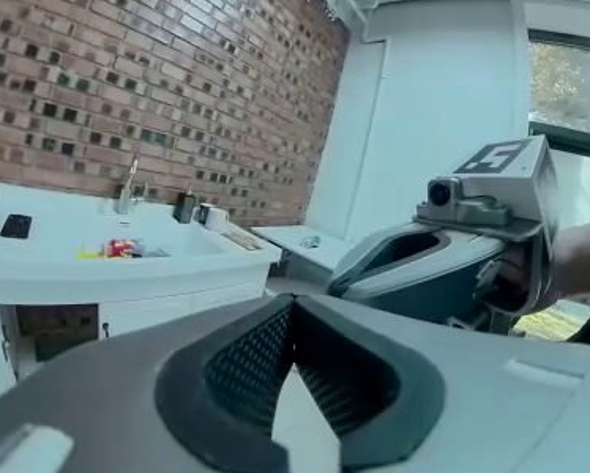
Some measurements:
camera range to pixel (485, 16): 94 cm
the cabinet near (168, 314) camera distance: 73 cm
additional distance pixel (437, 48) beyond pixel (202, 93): 24 cm
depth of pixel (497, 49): 96 cm
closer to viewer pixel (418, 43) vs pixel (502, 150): pixel (502, 150)
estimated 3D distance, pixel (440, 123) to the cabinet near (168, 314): 176 cm
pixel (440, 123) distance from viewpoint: 128 cm
